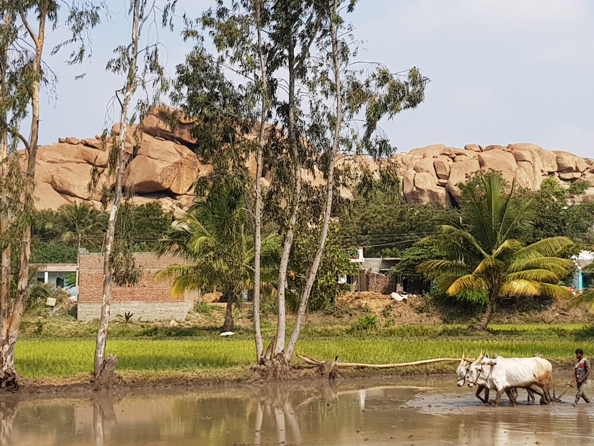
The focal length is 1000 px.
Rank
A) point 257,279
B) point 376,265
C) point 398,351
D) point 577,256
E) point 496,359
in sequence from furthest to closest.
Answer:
1. point 376,265
2. point 577,256
3. point 398,351
4. point 257,279
5. point 496,359

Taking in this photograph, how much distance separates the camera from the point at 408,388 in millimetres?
25110

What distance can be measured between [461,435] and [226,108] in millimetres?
12927

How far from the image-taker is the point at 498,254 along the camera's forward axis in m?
40.7

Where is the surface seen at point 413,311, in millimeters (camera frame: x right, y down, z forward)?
(5504, 4166, 47359)

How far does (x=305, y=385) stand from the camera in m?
25.5

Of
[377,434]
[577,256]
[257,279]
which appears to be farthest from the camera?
[577,256]

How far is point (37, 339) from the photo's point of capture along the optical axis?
37666 millimetres

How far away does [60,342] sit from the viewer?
35.7 meters

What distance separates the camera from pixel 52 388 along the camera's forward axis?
2370cm

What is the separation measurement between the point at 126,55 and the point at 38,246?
48280mm

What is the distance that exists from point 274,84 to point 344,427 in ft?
40.1

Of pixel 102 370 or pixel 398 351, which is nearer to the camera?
pixel 102 370

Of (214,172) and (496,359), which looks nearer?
(496,359)

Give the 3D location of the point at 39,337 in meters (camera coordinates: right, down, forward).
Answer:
(-9.76, 4.29, 39.27)

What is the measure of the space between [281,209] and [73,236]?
44480mm

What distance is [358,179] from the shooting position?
2720 centimetres

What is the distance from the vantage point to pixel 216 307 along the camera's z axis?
48766 mm

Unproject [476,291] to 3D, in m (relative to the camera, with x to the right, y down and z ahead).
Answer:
(7.89, 3.01, 43.89)

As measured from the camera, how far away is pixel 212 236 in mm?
40501

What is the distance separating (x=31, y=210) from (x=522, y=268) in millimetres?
23958

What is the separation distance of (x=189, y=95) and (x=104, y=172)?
12.3ft

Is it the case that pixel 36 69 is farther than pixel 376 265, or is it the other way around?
pixel 376 265
